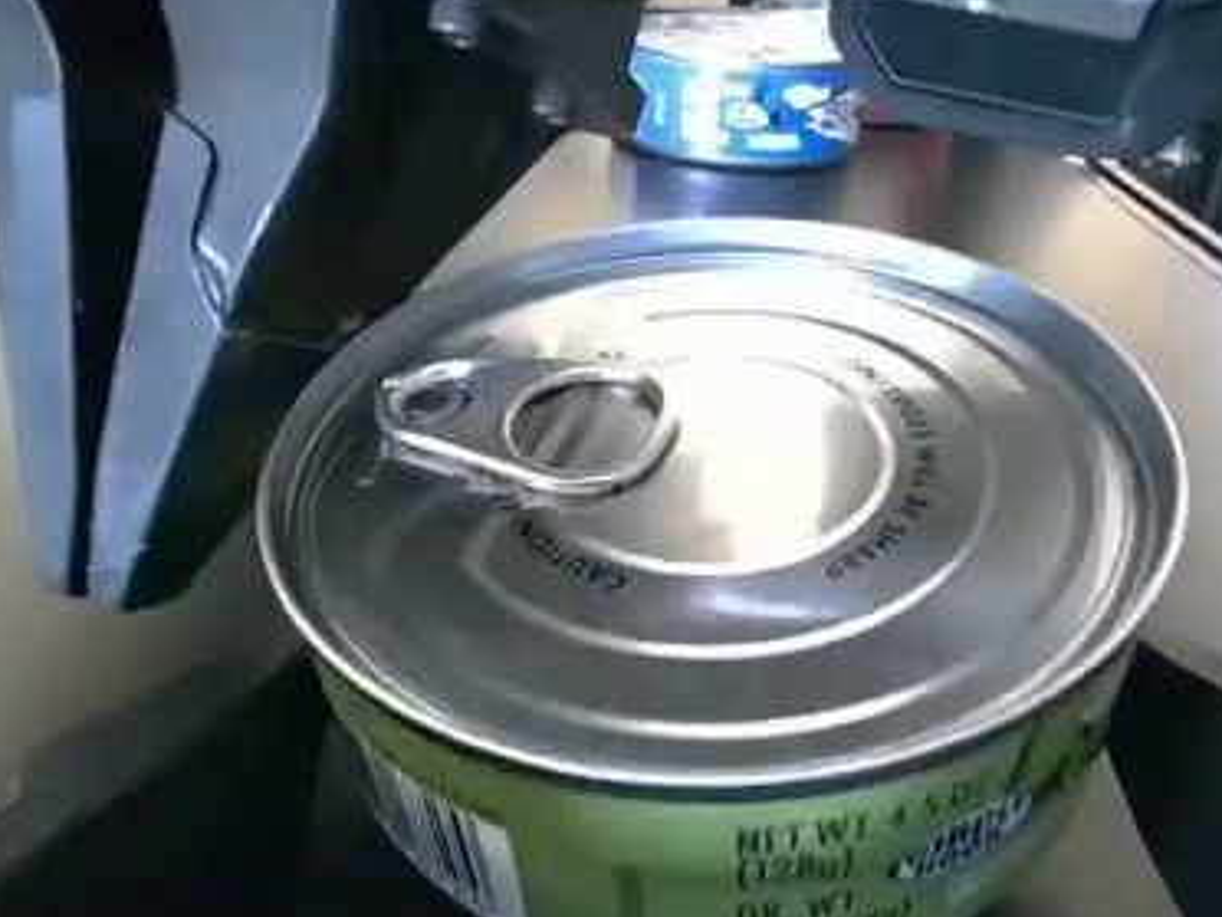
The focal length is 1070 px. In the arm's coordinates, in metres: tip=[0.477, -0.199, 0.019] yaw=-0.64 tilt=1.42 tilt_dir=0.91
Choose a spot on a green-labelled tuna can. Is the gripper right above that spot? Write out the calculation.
Green-labelled tuna can: pixel (711, 537)
Spot straight below the gripper: (718, 666)
Offset right in the image ≈ -0.003 m
Offset up in the image ≈ -0.007 m (as if seen from straight overhead; perspective puts the point's pixel above the landing spot)
Image right, in the arm's axes = (cos(yaw), sin(yaw)) = (cos(-0.64), sin(-0.64)) = (0.802, -0.597)
Image up, in the arm's axes = (-sin(yaw), cos(yaw)) = (0.597, 0.802)
Move = offset right · image right + offset up · image up = -0.003 · (0.802, -0.597) + (-0.007) · (0.597, 0.802) = (-0.007, -0.004) m
Goal = tip + move = (0.477, -0.199) + (-0.007, -0.004) = (0.470, -0.203) m
Length of the move = √((-0.007)² + (-0.004)²) = 0.008 m
Lined up (within 0.02 m)? 0.008 < 0.02, so yes
